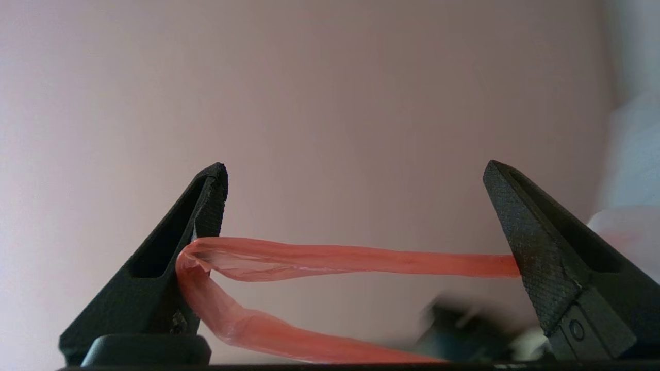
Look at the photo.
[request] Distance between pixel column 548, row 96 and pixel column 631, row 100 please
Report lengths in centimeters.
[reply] About 18.3 centimeters
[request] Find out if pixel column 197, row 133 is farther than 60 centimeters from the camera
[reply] Yes
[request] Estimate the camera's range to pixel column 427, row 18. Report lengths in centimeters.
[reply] About 86.7 centimeters
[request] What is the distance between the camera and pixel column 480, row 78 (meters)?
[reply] About 0.858 meters
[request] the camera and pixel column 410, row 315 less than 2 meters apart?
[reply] Yes
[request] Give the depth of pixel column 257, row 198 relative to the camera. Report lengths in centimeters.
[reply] About 88.8 centimeters
